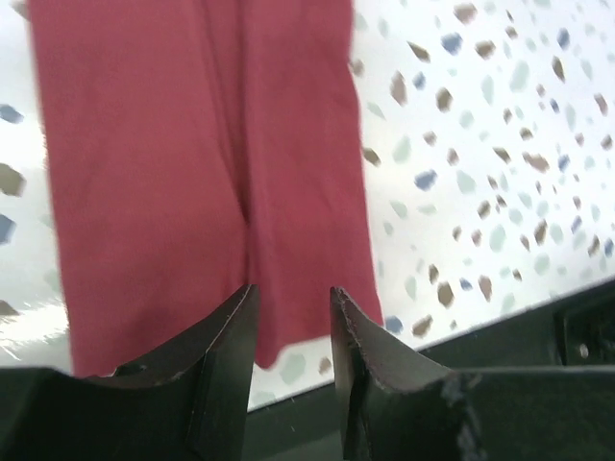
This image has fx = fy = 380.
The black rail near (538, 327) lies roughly 10.8 inches from the fingertips.
